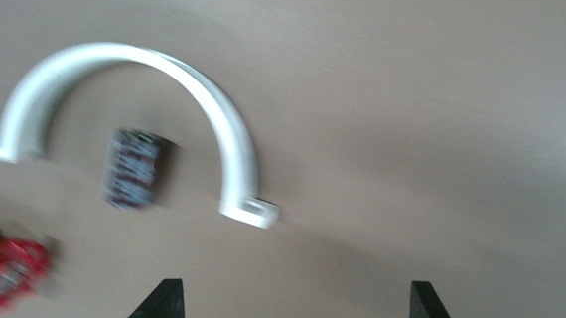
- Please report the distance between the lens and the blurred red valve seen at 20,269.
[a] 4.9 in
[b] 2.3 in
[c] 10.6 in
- c
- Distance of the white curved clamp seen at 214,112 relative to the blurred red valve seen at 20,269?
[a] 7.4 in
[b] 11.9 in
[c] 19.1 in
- a
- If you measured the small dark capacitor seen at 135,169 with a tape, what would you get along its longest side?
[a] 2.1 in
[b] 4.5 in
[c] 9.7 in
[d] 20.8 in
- a
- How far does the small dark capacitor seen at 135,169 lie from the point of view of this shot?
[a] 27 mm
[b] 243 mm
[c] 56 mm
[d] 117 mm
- b
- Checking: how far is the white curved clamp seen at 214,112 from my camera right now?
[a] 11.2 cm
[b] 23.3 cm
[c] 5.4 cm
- b
